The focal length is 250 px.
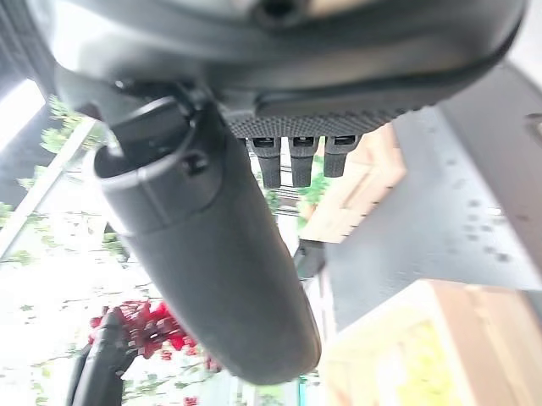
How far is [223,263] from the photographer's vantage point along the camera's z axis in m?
0.06

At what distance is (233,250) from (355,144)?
0.305ft

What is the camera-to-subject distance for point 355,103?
0.06 meters

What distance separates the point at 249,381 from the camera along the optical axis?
0.296 ft

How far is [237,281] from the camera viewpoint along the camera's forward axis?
0.07 meters

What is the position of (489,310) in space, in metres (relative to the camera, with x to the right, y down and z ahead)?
(0.254, 0.117, 0.292)

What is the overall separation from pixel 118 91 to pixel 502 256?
1.501 feet

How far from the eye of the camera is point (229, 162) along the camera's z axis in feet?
0.19

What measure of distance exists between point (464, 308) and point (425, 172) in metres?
0.29

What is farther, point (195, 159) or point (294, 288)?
point (294, 288)

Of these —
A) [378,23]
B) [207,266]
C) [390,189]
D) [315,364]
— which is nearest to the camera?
[378,23]

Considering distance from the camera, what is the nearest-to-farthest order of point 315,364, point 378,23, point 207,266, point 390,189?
point 378,23 → point 207,266 → point 315,364 → point 390,189

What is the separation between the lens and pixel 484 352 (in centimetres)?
26.5

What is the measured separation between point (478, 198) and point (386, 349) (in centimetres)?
34.5

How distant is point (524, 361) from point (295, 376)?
0.32 m

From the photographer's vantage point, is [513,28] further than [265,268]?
No

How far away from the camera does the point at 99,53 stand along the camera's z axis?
4.5 centimetres

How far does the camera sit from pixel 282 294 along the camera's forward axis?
0.251ft

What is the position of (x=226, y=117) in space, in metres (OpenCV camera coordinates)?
(-0.011, -0.023, 0.062)

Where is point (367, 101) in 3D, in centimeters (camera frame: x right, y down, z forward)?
(2.1, -2.3, 5.5)

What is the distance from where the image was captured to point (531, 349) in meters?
0.27

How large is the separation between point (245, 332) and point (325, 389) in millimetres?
580
